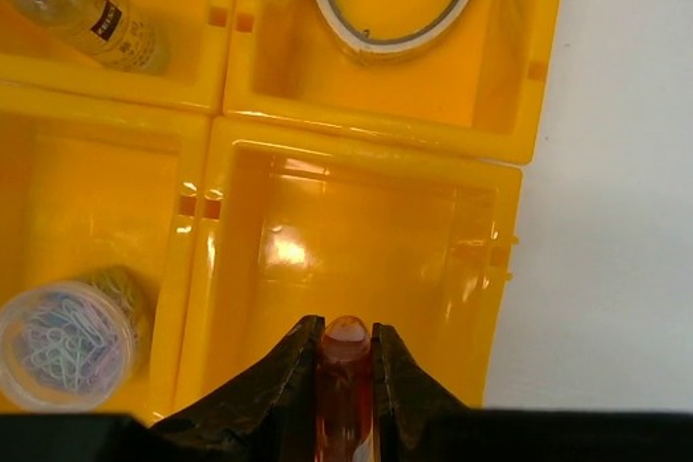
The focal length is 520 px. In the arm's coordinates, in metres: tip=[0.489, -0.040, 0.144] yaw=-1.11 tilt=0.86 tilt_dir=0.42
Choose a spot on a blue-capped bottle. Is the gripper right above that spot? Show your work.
Blue-capped bottle: pixel (76, 4)
Spot straight below the gripper: (346, 332)
Offset right in the picture ~ -0.098 m
Offset up in the picture ~ 0.111 m
Picture right, in the arm's axes = (cos(yaw), sin(yaw)) = (cos(-1.11), sin(-1.11)) = (0.445, -0.896)
Picture up, in the arm's axes = (-sin(yaw), cos(yaw)) = (0.896, 0.445)
Move = offset right * picture right + offset up * picture up = -0.098 * (0.445, -0.896) + 0.111 * (0.896, 0.445) = (0.056, 0.137) m
Goal = tip + move = (0.489, -0.040) + (0.056, 0.137) = (0.545, 0.097) m
Length of the move = sqrt(0.056**2 + 0.137**2) = 0.148 m
Lined up (within 0.02 m)? 0.148 >= 0.02, so no
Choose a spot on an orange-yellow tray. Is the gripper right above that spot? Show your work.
Orange-yellow tray: pixel (368, 150)
Spot straight below the gripper: (346, 332)
Offset right in the picture ~ 0.008 m
Offset up in the picture ~ 0.062 m
Picture right, in the arm's axes = (cos(yaw), sin(yaw)) = (cos(-1.11), sin(-1.11)) = (0.445, -0.896)
Picture up, in the arm's axes = (-sin(yaw), cos(yaw)) = (0.896, 0.445)
Move = offset right * picture right + offset up * picture up = 0.008 * (0.445, -0.896) + 0.062 * (0.896, 0.445) = (0.059, 0.020) m
Goal = tip + move = (0.489, -0.040) + (0.059, 0.020) = (0.548, -0.020) m
Length of the move = sqrt(0.059**2 + 0.020**2) = 0.062 m
Lined up (within 0.02 m)? 0.062 >= 0.02, so no
